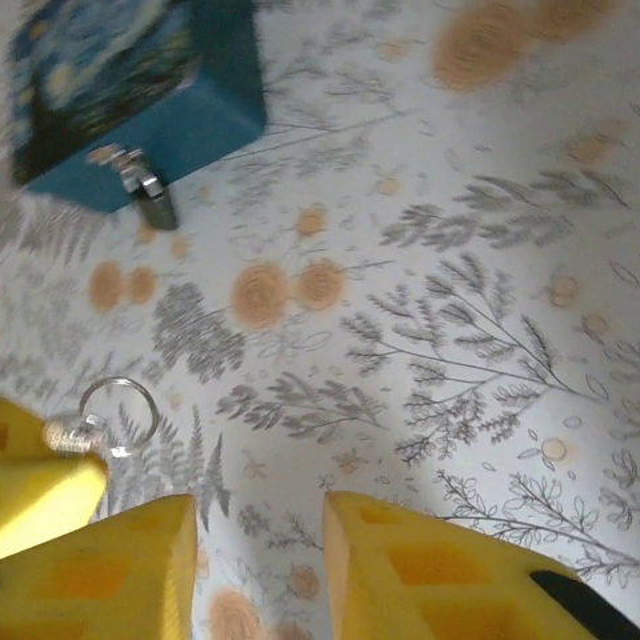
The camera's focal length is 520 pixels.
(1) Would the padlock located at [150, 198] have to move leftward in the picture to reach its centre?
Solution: no
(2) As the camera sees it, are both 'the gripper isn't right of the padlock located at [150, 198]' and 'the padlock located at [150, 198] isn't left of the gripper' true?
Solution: no
